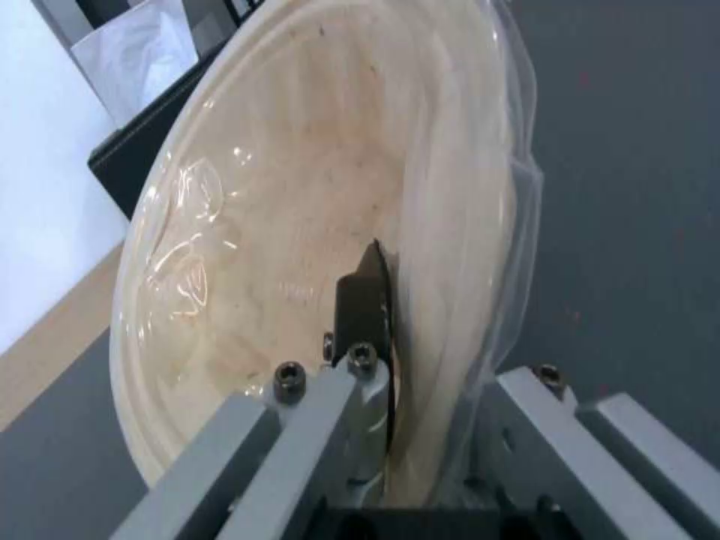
Nearer to camera: the spot at (x=28, y=231), or the spot at (x=173, y=100)?
[1] the spot at (x=173, y=100)
[2] the spot at (x=28, y=231)
[1] the spot at (x=173, y=100)
I'd like the distance from the camera to the spot at (x=580, y=298).
[1] 8.7 cm
[2] 22.9 cm
[3] 14.1 cm
[3] 14.1 cm
Does the camera see the spot at (x=124, y=196) from a shorter distance than the spot at (x=112, y=268)?
[1] No
[2] Yes
[2] Yes
Range to the spot at (x=614, y=361)?
[1] 12.3 cm
[2] 24.0 cm
[3] 91.2 cm
[4] 46.8 cm
[1] 12.3 cm
Determine whether the spot at (x=25, y=293) is located at a distance greater than 37 cm from the camera.
[1] No
[2] Yes
[2] Yes
